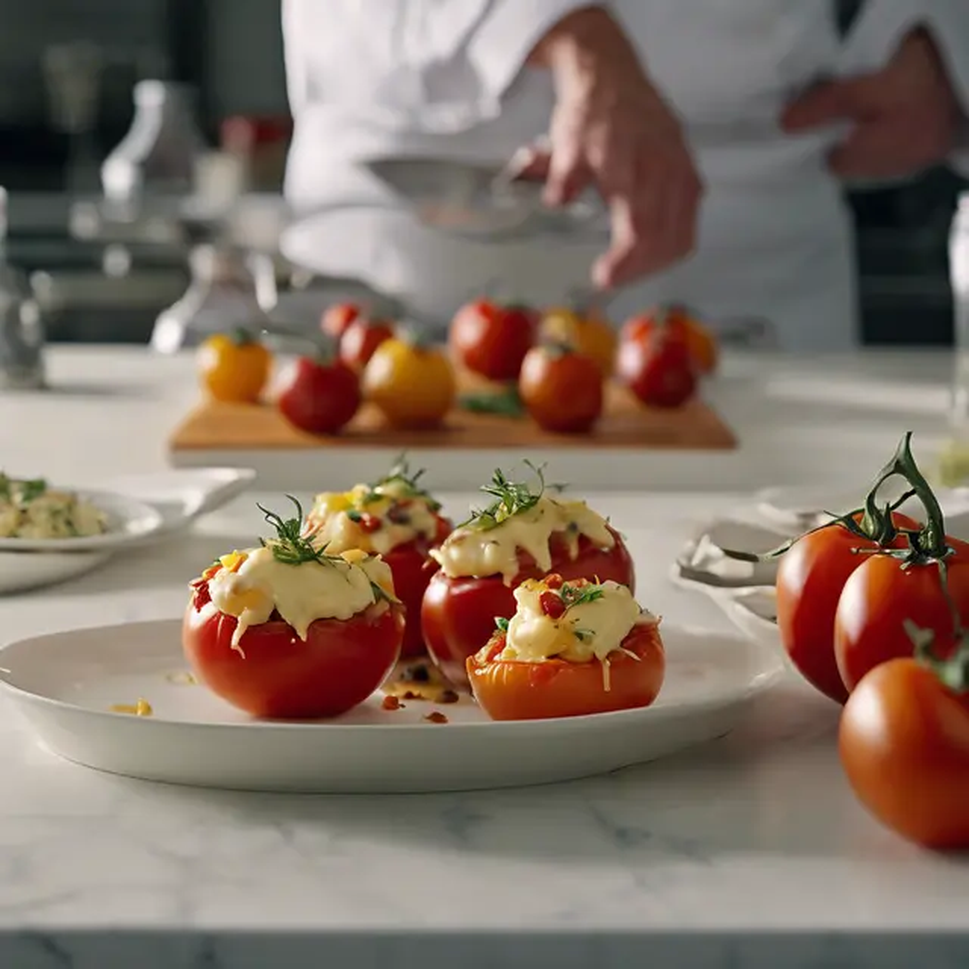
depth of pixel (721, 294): 2.56 meters
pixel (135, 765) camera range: 0.98 meters
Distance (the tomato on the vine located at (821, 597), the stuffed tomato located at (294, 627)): 0.19 meters
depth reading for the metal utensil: 2.22 meters
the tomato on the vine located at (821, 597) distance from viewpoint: 1.03 meters
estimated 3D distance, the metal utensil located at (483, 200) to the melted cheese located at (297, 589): 1.26 meters
